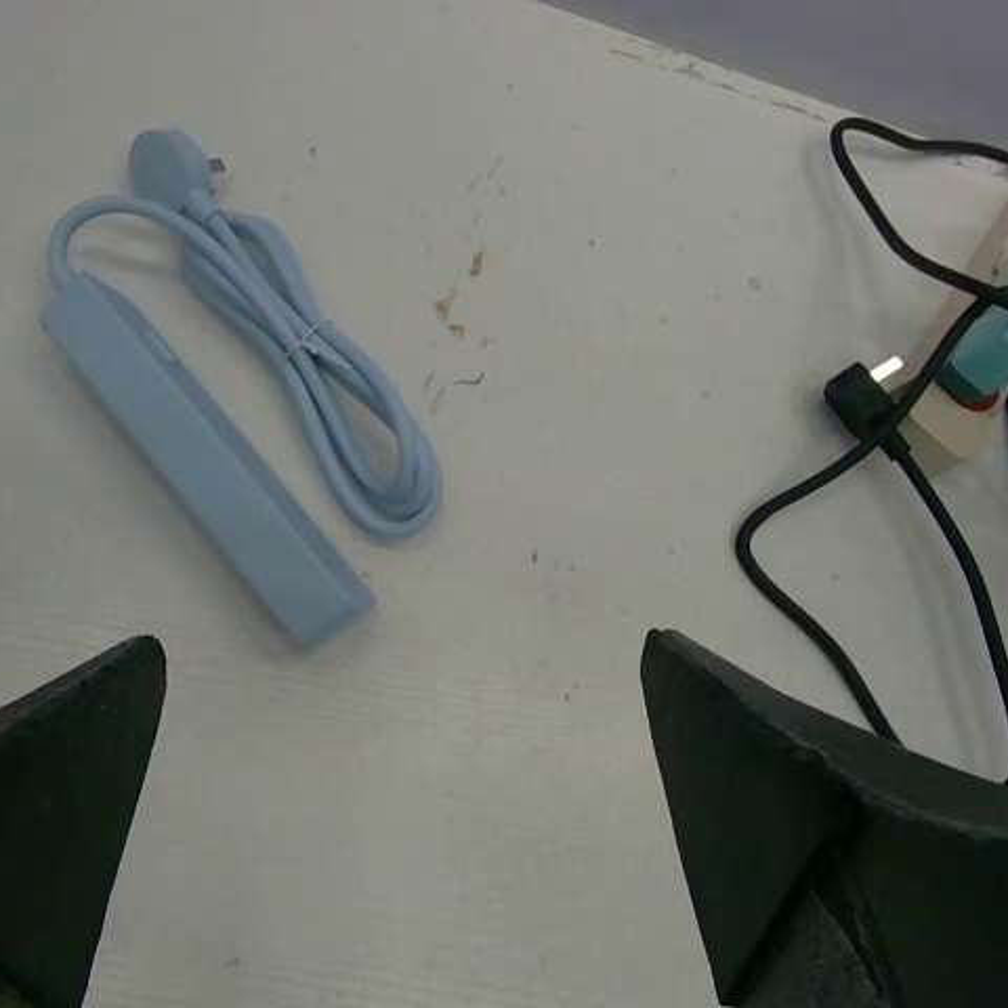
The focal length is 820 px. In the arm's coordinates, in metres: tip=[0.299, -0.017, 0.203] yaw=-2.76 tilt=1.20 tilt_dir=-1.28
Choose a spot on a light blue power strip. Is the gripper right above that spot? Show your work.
Light blue power strip: pixel (242, 271)
Where the gripper would land: (320, 732)
Gap right in the picture ≈ -0.045 m
Gap up in the picture ≈ 0.192 m
Picture right, in the arm's axes = (cos(yaw), sin(yaw)) = (cos(-2.76), sin(-2.76)) = (-0.928, -0.372)
Picture up, in the arm's axes = (-sin(yaw), cos(yaw)) = (0.372, -0.928)
Move = gap right * picture right + gap up * picture up = -0.045 * (-0.928, -0.372) + 0.192 * (0.372, -0.928) = (0.113, -0.161) m
New position = tip + move = (0.299, -0.017) + (0.113, -0.161) = (0.412, -0.178) m
Distance to move = sqrt(0.113^2 + (-0.161)^2) = 0.197 m
Lined up (within 0.02 m)? 0.197 >= 0.02, so no
